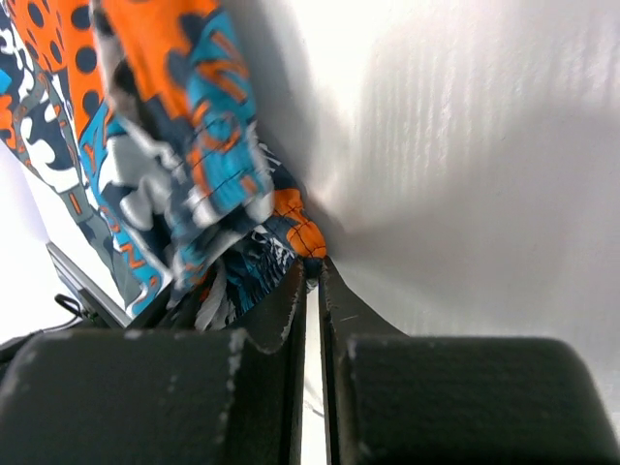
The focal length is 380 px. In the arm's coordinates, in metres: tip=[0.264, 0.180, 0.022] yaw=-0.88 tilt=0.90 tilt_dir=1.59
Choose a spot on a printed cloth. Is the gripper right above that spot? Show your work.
Printed cloth: at (128, 111)
Going straight down, the gripper lands at: (327, 257)
Offset right in the picture ≈ -0.066 m
Offset up in the picture ≈ 0.056 m
Picture right, in the arm's axes = (cos(yaw), sin(yaw)) = (cos(-0.88), sin(-0.88)) = (0.637, -0.771)
Picture up, in the arm's axes = (-sin(yaw), cos(yaw)) = (0.771, 0.637)
Move = offset right × picture right + offset up × picture up = -0.066 × (0.637, -0.771) + 0.056 × (0.771, 0.637) = (0.001, 0.087) m
Goal = tip + move = (0.264, 0.180) + (0.001, 0.087) = (0.265, 0.267) m
Distance to move = √(0.001² + 0.087²) = 0.087 m
Lined up (within 0.02 m)? 0.087 ≥ 0.02, so no
